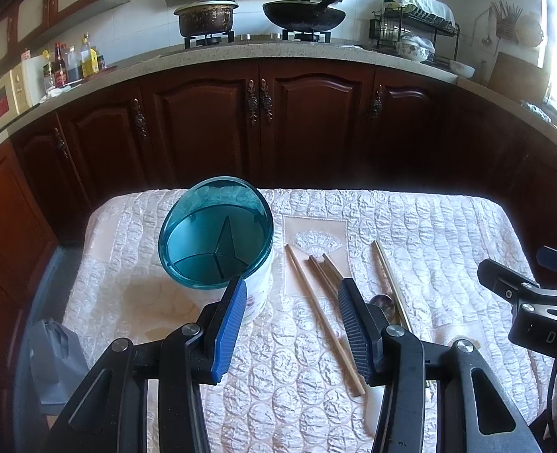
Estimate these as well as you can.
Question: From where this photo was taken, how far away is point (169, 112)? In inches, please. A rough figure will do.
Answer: 27

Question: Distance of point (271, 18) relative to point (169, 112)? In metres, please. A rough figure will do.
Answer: 0.55

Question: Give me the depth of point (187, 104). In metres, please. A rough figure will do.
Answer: 0.69

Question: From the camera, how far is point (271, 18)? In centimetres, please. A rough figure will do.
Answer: 72

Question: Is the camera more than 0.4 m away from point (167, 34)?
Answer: yes

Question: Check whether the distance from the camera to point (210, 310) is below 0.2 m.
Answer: yes

